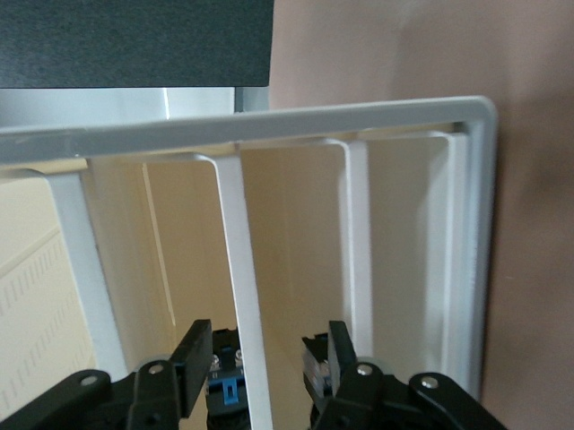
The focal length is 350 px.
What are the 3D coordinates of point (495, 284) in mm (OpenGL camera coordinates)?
(130, -42, -219)

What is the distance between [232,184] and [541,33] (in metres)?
0.174

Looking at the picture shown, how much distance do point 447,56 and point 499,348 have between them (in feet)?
0.644

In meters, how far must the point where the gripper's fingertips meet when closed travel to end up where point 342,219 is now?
0.080

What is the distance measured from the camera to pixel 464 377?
9.12 inches

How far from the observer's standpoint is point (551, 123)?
0.579ft

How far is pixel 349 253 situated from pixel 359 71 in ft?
0.726

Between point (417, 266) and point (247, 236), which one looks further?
point (417, 266)

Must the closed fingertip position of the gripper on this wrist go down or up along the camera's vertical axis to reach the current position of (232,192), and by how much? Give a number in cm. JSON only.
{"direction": "up", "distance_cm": 7.5}

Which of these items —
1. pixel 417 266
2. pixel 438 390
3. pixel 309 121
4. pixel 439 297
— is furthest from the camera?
pixel 417 266

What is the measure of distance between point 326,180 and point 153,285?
16.5cm

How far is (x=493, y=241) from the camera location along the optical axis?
0.711 feet

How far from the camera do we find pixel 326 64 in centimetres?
40.0

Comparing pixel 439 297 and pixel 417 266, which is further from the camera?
pixel 417 266

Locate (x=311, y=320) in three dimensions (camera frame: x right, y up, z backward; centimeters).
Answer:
(1.6, -7.5, -25.8)

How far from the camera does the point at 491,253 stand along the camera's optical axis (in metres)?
0.219

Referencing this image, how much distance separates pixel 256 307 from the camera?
0.178 metres

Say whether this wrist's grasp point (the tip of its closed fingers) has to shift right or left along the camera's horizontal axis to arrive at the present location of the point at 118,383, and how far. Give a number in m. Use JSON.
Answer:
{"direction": "left", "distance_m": 0.047}

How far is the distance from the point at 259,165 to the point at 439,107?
116 millimetres

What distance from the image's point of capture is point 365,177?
0.597 feet

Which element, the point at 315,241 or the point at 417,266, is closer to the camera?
the point at 315,241

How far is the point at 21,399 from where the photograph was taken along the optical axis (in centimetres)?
23.2

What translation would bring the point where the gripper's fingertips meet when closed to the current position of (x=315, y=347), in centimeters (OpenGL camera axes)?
(2.7, -2.3, -6.5)

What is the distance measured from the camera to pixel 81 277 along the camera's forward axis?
155 millimetres

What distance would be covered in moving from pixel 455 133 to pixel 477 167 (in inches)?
0.94

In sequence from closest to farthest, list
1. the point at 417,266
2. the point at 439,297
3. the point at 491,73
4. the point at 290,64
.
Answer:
the point at 491,73 < the point at 439,297 < the point at 417,266 < the point at 290,64

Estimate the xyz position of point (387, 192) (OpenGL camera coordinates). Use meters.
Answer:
(0.076, 0.021, -0.271)
